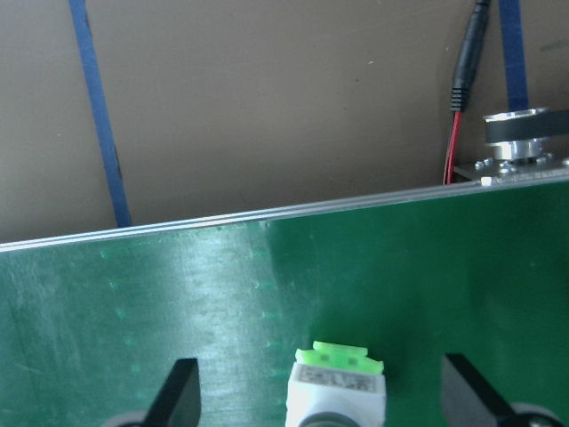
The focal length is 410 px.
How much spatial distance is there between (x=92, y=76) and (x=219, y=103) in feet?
0.275

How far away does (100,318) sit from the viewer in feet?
0.677

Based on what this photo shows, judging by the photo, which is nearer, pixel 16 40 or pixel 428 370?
pixel 428 370

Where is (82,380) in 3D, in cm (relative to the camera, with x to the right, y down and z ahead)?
(-10.7, 8.7, 21.4)

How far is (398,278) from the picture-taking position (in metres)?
0.178

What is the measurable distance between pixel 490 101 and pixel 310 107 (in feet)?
0.321

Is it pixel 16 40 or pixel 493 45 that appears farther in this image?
pixel 16 40

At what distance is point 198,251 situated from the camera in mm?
191

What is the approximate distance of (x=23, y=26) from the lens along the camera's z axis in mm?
259

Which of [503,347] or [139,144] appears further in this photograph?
[139,144]

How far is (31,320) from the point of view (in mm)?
213

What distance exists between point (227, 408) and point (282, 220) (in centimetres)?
9.9

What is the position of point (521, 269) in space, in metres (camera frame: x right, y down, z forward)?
(0.096, 0.023, 0.168)

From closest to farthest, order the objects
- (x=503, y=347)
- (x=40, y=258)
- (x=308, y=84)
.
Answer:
(x=503, y=347) < (x=40, y=258) < (x=308, y=84)

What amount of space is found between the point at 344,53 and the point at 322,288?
0.133m

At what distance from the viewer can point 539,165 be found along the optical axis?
6.94 inches

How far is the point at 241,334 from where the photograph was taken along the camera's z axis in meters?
0.195

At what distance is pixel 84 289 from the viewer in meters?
0.205

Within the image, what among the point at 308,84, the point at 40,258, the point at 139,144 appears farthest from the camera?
the point at 139,144

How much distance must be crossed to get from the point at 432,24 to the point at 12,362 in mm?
290

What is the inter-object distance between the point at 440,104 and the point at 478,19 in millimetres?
45

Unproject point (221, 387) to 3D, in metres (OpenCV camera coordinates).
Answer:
(-0.032, 0.085, 0.201)

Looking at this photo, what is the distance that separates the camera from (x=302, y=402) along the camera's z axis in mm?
175
